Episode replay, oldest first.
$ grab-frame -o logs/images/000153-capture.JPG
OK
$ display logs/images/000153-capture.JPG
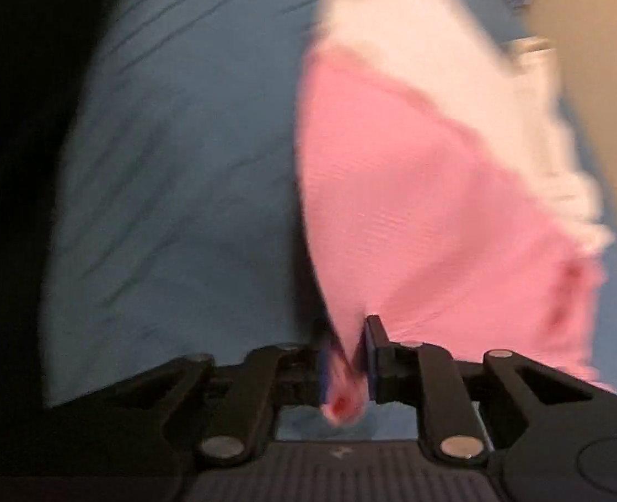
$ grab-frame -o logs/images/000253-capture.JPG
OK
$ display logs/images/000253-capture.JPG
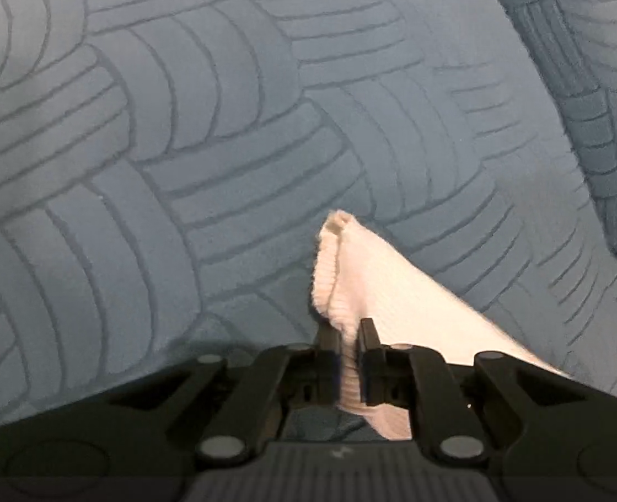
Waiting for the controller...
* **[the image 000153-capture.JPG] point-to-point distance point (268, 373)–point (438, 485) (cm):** 4.8
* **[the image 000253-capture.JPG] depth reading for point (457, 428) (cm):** 6.0
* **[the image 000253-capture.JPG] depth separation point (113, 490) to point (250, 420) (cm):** 2.0
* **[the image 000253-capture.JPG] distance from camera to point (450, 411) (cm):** 6.6
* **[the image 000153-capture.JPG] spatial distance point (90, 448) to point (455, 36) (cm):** 40.5
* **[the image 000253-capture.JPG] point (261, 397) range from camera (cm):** 7.4
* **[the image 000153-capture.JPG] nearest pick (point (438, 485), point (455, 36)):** point (438, 485)
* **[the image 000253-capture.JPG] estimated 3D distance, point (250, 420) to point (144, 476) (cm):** 2.2
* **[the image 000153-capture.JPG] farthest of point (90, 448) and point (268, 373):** point (268, 373)
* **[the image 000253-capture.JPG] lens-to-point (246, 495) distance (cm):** 4.7
